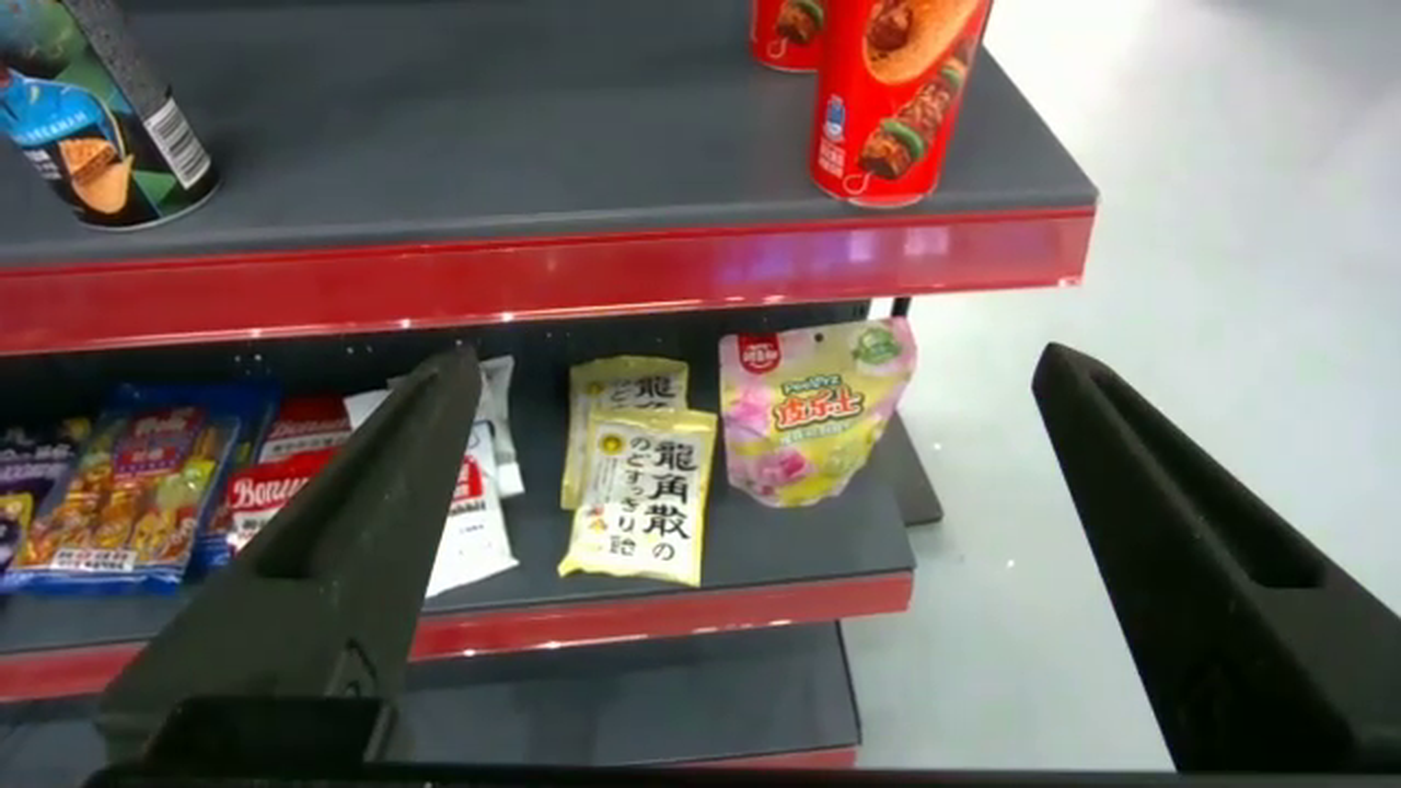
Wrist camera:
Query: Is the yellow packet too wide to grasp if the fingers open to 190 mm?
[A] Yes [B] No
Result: B
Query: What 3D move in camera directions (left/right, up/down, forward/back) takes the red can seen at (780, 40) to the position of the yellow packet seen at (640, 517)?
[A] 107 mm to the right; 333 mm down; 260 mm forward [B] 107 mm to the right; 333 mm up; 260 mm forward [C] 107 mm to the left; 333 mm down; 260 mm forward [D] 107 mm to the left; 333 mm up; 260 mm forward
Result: C
